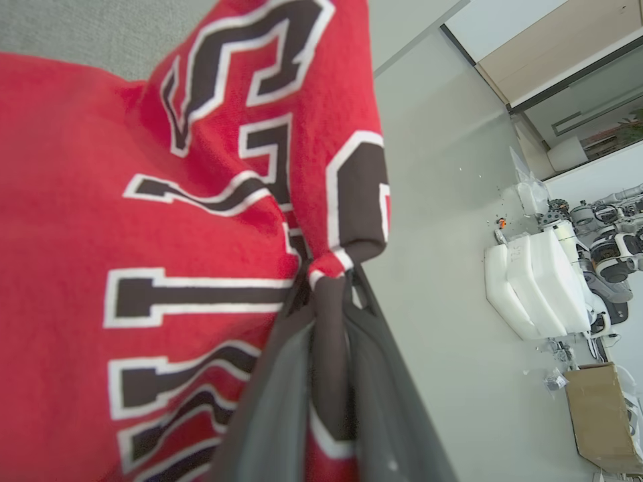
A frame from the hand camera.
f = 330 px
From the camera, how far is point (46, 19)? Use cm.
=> 14.9 cm
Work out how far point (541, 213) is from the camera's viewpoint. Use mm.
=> 2622 mm
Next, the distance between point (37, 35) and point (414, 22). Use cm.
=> 66.4 cm
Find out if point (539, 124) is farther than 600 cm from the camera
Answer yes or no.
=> no
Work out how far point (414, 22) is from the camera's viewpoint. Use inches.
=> 24.8 in
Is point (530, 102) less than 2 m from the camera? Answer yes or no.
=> no
